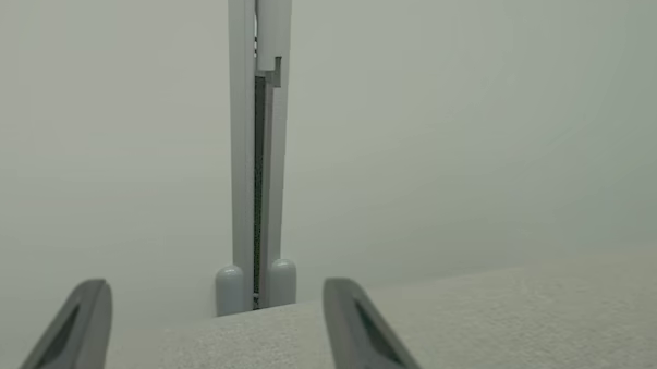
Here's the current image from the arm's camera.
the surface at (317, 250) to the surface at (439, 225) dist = 19.3 centimeters
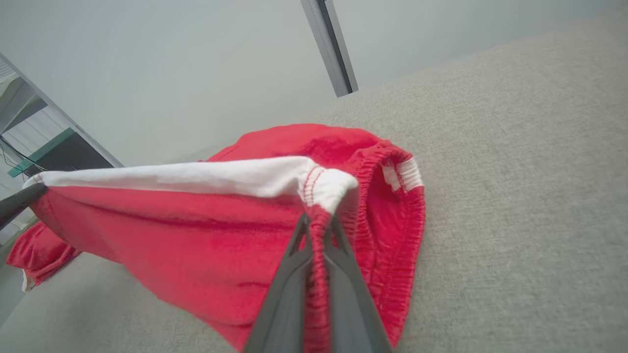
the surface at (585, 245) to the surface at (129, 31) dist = 98.6 centimeters
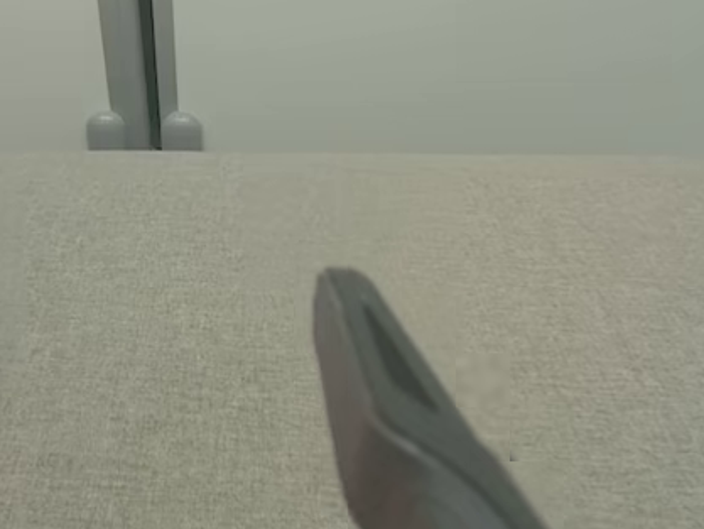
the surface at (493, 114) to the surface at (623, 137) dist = 11.5 centimeters
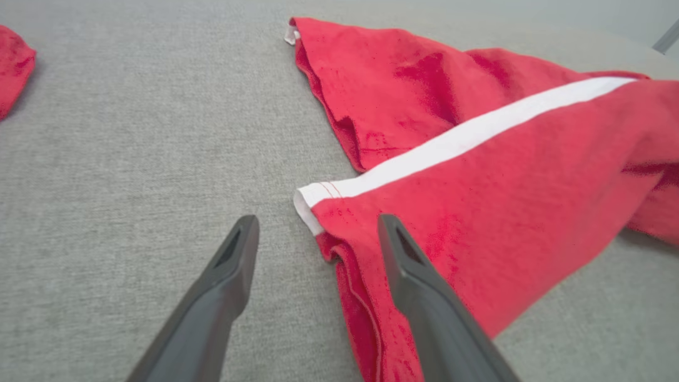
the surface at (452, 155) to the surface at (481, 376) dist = 12.4 centimeters
